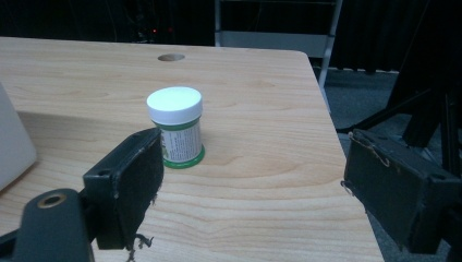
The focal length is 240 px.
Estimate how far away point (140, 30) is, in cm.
175.9
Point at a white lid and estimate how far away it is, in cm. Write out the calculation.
Pixel: (173, 102)
Endpoints: (149, 109), (201, 101)
Size in the image = sqrt((201 - 149)^2 + (109 - 101)^2) = 53 px
Real size ≈ 3.6 cm
Depth = focal length * real size / size in the image = 240 * 3.6 / 53 = 16.3 cm
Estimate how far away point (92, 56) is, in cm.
43.2
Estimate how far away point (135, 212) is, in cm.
7.4
